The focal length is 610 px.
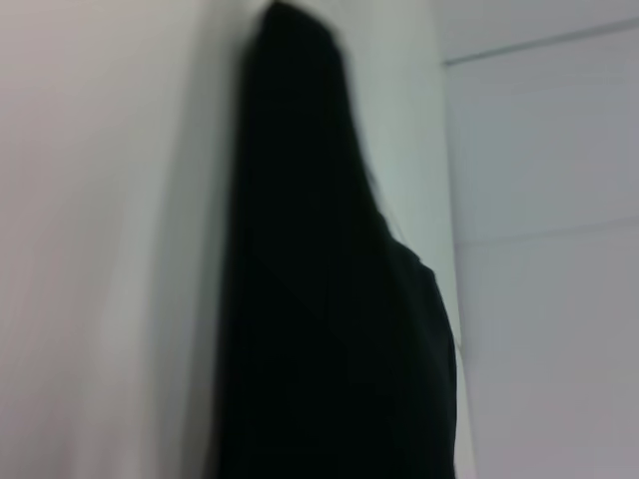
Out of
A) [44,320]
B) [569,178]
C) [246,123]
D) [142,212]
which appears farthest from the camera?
[569,178]

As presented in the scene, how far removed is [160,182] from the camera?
0.727 ft

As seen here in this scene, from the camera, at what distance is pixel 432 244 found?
0.789m

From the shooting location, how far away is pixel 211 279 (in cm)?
24.2

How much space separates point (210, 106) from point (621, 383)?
2.364 feet

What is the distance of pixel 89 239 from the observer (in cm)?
18.1

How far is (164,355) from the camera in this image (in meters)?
0.204

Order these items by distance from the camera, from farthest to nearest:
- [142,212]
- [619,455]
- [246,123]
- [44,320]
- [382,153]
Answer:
1. [619,455]
2. [382,153]
3. [246,123]
4. [142,212]
5. [44,320]

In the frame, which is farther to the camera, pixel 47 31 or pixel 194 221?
pixel 194 221

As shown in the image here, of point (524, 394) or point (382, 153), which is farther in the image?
point (524, 394)

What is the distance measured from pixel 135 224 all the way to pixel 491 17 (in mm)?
1005

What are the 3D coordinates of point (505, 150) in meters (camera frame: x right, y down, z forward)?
(0.315, -0.152, 1.000)

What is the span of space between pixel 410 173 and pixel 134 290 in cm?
56.6

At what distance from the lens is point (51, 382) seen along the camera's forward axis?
157mm

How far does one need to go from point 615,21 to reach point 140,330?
1064mm

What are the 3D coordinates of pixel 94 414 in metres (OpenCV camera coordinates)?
(-0.060, 0.047, 0.169)

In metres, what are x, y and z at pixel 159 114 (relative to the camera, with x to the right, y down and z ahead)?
(-0.058, -0.049, 0.230)

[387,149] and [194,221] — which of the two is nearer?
[194,221]

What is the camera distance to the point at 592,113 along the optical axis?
96.0 cm

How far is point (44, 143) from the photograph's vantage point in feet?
0.564

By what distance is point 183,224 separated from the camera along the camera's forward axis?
0.758 feet

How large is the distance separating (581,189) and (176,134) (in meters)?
0.817

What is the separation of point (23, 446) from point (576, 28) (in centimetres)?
110.9
